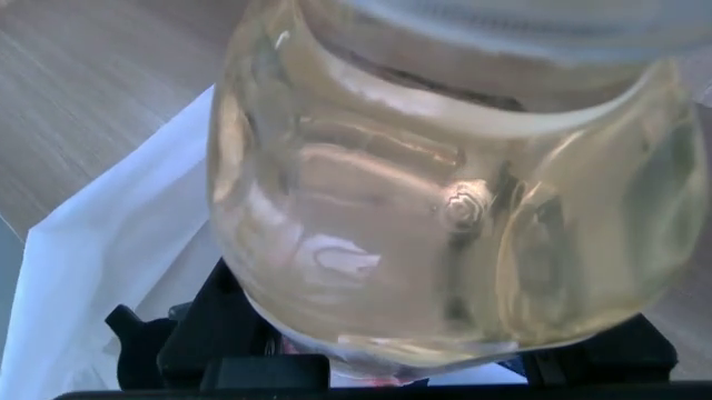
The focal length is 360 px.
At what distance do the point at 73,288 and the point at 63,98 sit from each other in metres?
0.30

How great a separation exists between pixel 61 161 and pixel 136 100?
0.319 feet

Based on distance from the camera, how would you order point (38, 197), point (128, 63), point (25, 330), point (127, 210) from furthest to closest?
point (128, 63), point (38, 197), point (127, 210), point (25, 330)

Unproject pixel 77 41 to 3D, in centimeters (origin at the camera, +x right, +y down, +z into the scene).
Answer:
(-35.5, -20.1, 46.1)

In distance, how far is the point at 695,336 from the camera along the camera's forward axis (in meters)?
0.26

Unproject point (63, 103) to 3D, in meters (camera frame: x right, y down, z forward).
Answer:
(-0.327, -0.107, 0.405)

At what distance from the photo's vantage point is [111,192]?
0.26 metres

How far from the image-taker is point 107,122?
1.273 ft

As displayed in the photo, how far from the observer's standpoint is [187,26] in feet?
1.54

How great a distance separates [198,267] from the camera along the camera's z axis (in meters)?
0.29

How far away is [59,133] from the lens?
0.38 metres

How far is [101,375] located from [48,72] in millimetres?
387

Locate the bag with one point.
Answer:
(112, 267)

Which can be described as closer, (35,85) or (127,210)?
(127,210)

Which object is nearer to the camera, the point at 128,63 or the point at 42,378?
the point at 42,378

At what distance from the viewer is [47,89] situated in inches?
16.46

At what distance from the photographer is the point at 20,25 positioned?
0.49 meters

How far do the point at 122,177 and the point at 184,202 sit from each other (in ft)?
0.16
